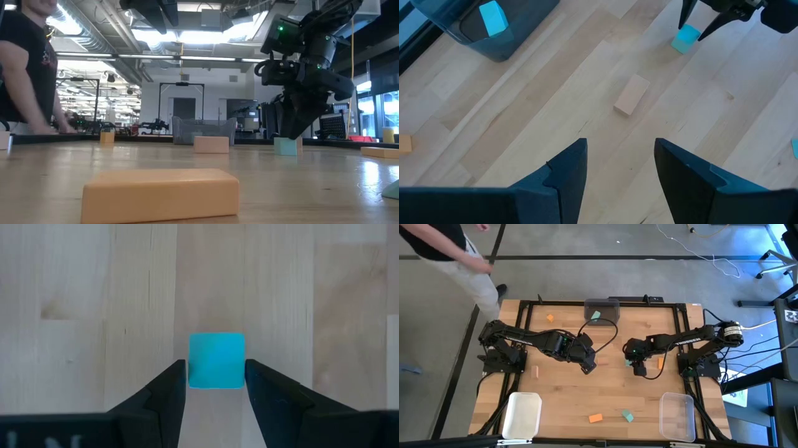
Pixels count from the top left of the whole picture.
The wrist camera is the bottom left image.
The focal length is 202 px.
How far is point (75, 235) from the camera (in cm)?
14.4
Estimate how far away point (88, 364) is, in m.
0.141
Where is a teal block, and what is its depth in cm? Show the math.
Location: (217, 361)
Edges: (216, 333), (216, 389)
Apparent size = 389 − 333 = 56 px
Physical size ≈ 3.0 cm
Distance = focal length × physical size / apparent size = 202 × 3.0 / 56 = 10.8 cm
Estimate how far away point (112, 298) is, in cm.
14.1
